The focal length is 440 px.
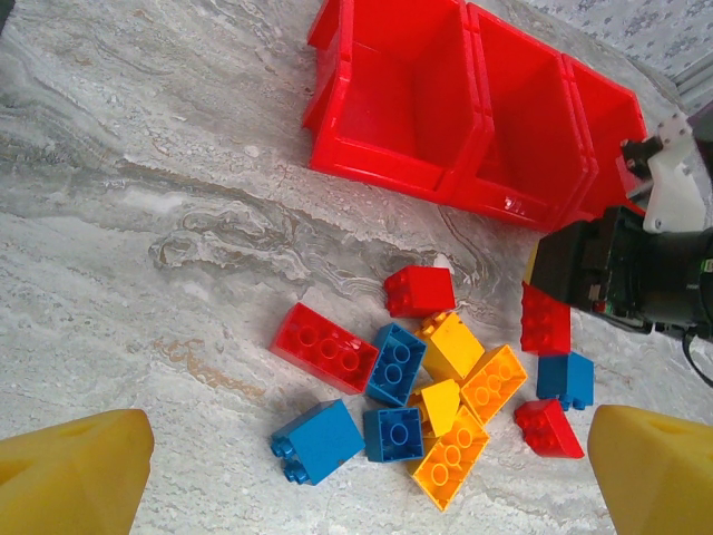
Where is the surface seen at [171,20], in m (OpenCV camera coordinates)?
(-0.145, -0.188, 0.328)

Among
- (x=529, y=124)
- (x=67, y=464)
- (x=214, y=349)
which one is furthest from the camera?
(x=529, y=124)

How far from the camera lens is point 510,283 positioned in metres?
0.41

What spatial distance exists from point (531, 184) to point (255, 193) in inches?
10.73

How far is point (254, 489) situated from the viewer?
25.1 cm

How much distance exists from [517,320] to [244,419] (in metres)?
0.25

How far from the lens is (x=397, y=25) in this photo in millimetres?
394

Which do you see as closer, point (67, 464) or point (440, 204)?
point (67, 464)

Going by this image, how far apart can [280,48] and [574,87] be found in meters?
0.28

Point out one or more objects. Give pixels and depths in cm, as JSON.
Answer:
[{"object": "legos", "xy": [441, 407], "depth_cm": 29.2}, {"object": "containers", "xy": [446, 184], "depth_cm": 34.9}, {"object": "long red brick", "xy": [324, 348], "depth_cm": 28.0}]

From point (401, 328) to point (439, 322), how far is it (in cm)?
3.1

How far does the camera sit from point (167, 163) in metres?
0.29

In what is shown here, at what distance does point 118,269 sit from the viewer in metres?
0.26

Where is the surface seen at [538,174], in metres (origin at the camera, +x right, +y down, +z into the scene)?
(0.173, -0.092, 0.426)

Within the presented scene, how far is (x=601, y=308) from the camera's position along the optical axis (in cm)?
26.7

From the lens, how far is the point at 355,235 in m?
0.34

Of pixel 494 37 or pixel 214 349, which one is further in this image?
pixel 494 37

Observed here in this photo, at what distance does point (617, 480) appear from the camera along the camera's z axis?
0.273 feet
